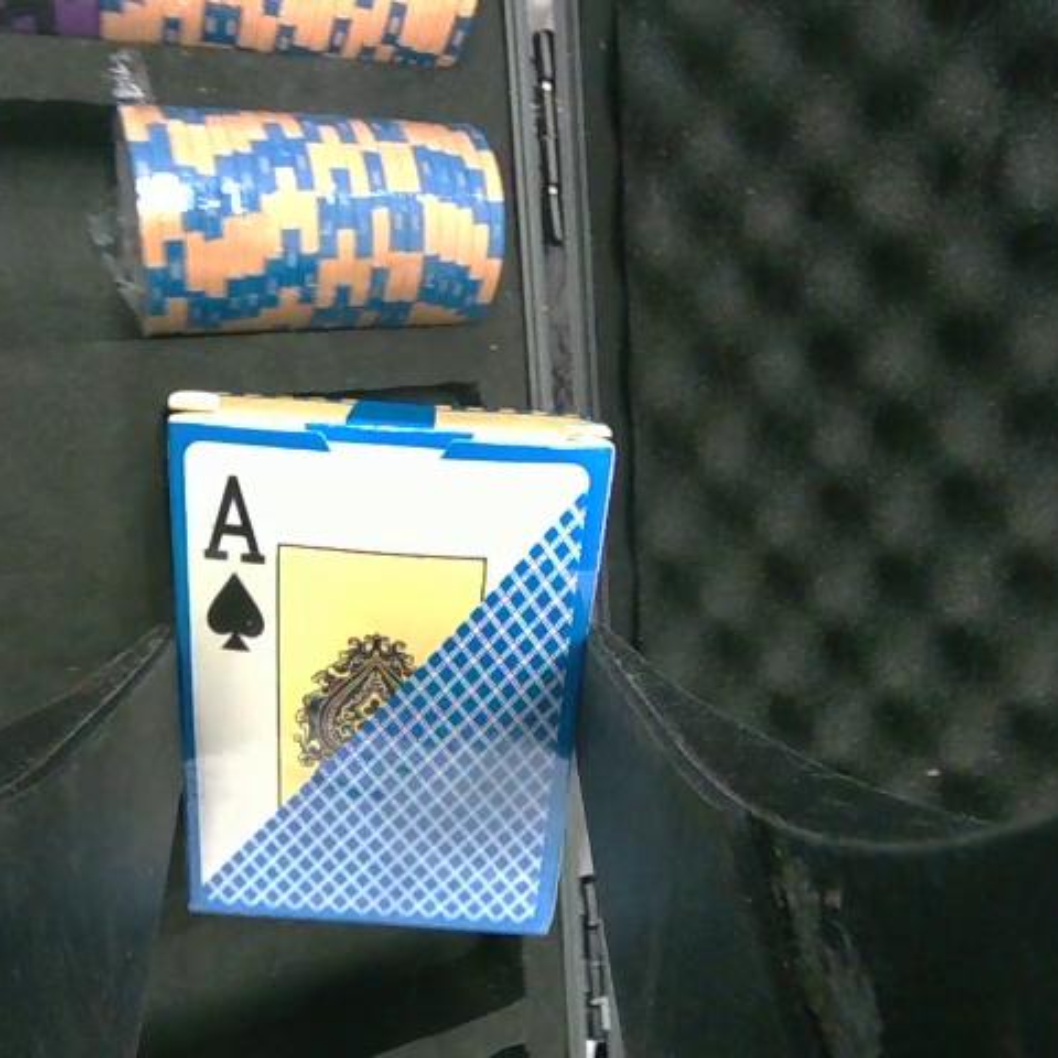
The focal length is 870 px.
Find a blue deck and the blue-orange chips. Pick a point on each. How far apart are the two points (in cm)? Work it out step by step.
Blue deck: at (373, 662), depth: about 13.4 cm
Blue-orange chips: at (307, 217), depth: about 14.8 cm
Gap across the image: about 7.5 cm
Depth gap = 14.8 - 13.4 = 1.4 cm
Distance = sqrt(gap across the image^2 + depth gap^2) = sqrt(7.5^2 + 1.4^2) = 7.6 cm
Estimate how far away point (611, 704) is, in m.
0.113
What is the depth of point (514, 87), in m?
0.178
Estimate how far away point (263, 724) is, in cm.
13.8
